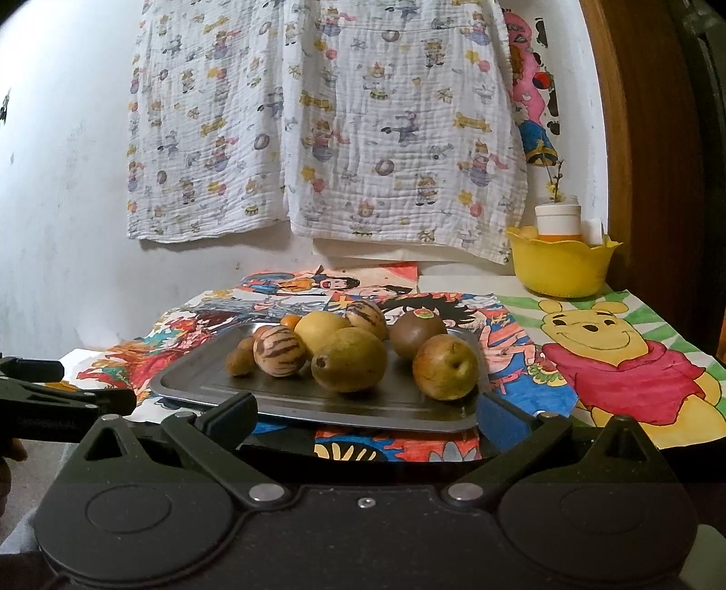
Check whether the width of the green pear at (350, 366) is under 0.035 metres.
1: No
2: Yes
1
how far away is the sticker at (422, 313) from the camera in this shot
1: 0.20 metres
2: 0.33 metres
2
For this image, determine the depth of the russet pear at (445, 368).
1: 0.77 metres
2: 0.13 metres
3: 0.42 metres
4: 0.23 metres
4
For the yellow bowl at (563, 261) and the green pear at (350, 366), whose distance to the camera is larger?
1: the green pear
2: the yellow bowl
2
